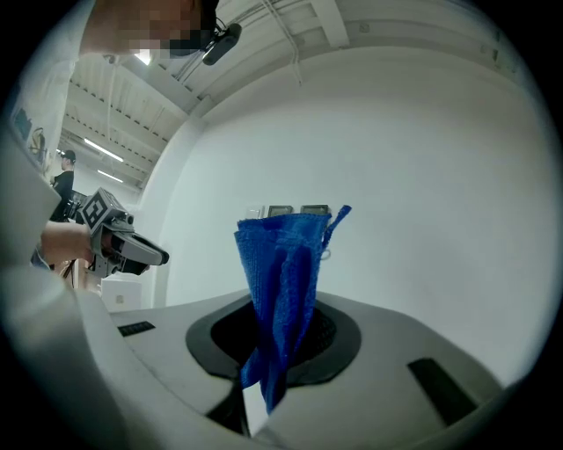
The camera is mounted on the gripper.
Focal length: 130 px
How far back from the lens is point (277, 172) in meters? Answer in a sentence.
Measured from the camera, point (277, 172) is 0.579 m away.
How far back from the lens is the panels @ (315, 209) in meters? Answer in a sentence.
Measured from the camera, the panels @ (315, 209) is 0.432 m away.
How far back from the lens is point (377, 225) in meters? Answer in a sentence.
Measured from the camera, point (377, 225) is 0.315 m away.
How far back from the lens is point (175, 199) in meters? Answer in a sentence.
Measured from the camera, point (175, 199) is 1.194 m away.
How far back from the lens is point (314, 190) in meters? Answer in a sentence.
Measured from the camera, point (314, 190) is 0.459 m away.
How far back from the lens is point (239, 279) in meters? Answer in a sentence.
Measured from the camera, point (239, 279) is 0.509 m away.
